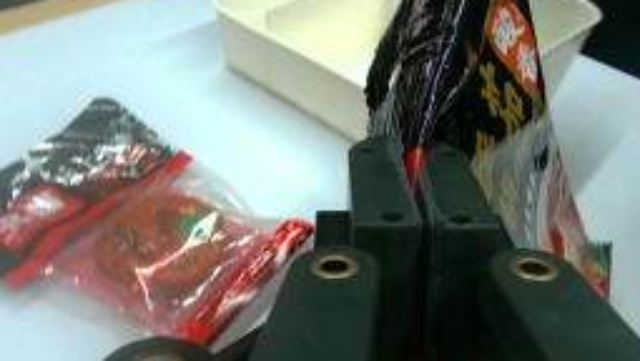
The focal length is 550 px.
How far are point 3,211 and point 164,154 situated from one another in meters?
0.085

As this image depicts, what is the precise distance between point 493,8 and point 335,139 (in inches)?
9.35

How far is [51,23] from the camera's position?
451 mm

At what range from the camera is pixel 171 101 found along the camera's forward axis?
1.265ft

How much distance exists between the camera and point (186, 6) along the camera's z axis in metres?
0.496

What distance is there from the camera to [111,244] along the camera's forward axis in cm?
26.5

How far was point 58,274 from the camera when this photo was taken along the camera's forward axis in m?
0.263

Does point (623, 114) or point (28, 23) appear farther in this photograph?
point (28, 23)

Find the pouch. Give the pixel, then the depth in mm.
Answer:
(470, 56), 127 mm

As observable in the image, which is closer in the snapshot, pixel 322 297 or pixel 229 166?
pixel 322 297

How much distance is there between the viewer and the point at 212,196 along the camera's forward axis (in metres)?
0.309

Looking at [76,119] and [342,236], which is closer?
[342,236]

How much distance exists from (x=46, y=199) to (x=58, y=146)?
3.6 centimetres

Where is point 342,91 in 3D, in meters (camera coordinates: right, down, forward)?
(0.014, -0.054, 0.334)

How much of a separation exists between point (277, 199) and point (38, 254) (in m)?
0.123

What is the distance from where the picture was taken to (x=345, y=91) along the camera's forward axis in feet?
1.087

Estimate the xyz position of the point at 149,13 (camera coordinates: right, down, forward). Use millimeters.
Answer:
(-142, -140, 479)

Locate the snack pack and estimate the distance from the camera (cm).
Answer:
(104, 226), 27.4 cm

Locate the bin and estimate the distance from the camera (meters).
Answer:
(299,11), 0.393 meters

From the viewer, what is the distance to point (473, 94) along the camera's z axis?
0.428 ft
